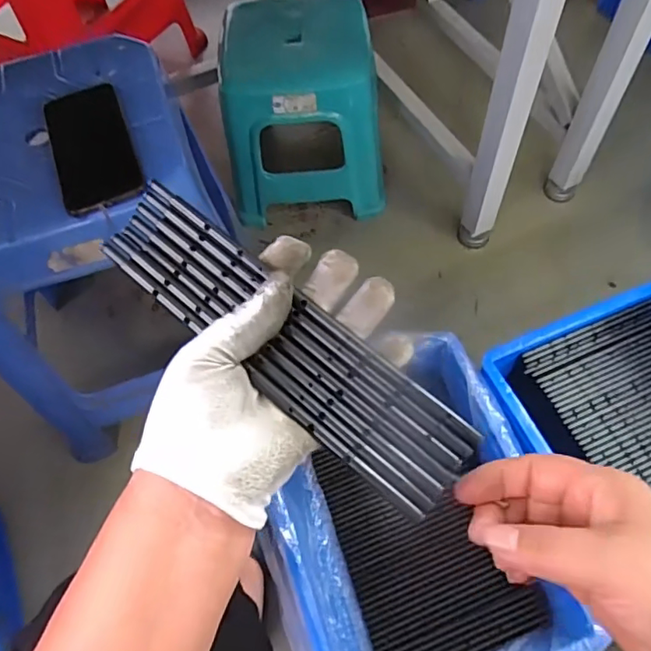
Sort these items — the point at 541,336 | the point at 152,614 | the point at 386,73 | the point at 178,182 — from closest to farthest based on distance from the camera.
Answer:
the point at 152,614
the point at 178,182
the point at 541,336
the point at 386,73

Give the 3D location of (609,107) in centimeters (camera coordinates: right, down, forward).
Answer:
(44.3, -34.0, 87.0)

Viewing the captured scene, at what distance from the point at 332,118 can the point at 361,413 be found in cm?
68.5

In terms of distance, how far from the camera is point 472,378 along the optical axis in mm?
748

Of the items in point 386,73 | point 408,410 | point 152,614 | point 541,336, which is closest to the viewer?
point 152,614

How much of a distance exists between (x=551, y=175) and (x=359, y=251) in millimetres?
379

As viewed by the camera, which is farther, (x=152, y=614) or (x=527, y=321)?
(x=527, y=321)

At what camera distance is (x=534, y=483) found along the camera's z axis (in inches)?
11.21

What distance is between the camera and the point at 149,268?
1.020 ft

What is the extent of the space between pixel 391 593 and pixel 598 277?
24.21 inches

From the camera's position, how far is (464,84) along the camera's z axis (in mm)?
1134

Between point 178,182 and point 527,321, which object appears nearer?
point 178,182

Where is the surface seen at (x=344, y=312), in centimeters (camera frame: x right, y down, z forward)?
(1.0, -0.7, 29.9)

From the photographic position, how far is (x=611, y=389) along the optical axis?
2.488 feet

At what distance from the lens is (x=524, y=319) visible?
0.903 metres

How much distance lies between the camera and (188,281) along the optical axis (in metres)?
0.309

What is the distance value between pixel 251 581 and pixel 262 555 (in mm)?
30

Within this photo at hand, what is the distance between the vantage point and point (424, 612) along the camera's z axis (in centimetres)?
70.7

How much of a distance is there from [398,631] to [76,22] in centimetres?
114.0

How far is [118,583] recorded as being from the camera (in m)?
0.241

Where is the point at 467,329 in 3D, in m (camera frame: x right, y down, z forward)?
(0.229, 0.007, 0.898)

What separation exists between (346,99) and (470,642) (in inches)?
29.75

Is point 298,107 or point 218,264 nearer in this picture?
point 218,264
